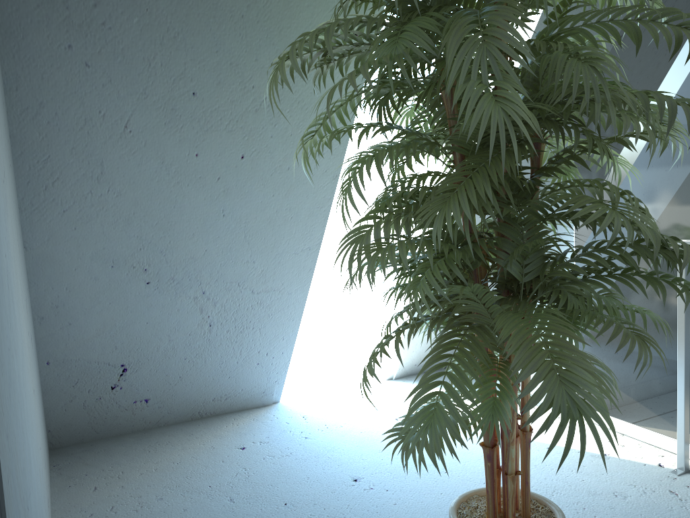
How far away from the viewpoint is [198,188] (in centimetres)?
212

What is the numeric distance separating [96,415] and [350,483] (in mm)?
1238

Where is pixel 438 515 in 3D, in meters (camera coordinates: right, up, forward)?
(0.31, -0.86, 2.00)

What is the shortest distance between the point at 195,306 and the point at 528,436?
1.51m

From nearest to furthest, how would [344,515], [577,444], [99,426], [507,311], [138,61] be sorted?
1. [507,311]
2. [138,61]
3. [344,515]
4. [577,444]
5. [99,426]

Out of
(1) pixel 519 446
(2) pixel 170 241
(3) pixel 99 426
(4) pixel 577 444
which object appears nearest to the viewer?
(1) pixel 519 446

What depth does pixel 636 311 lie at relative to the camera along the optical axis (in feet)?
4.41

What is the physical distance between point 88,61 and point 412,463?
185 cm

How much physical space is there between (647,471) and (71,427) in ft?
7.90

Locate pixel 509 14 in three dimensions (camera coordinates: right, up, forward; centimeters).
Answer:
(29, 44, 107)

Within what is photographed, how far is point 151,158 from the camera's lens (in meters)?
1.97

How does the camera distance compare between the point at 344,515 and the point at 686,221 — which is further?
the point at 686,221

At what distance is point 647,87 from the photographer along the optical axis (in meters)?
2.34

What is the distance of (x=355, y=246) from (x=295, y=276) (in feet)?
4.53

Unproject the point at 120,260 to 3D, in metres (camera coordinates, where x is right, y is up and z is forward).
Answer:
(-0.82, -0.01, 2.19)

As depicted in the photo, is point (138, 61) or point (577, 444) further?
point (577, 444)

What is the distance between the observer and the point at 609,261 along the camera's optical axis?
123 centimetres

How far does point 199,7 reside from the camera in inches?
67.7

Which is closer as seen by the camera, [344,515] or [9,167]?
[9,167]

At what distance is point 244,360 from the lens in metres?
2.87

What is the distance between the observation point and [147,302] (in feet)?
7.81

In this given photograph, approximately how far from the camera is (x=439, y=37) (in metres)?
1.34

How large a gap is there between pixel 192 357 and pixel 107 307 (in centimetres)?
52
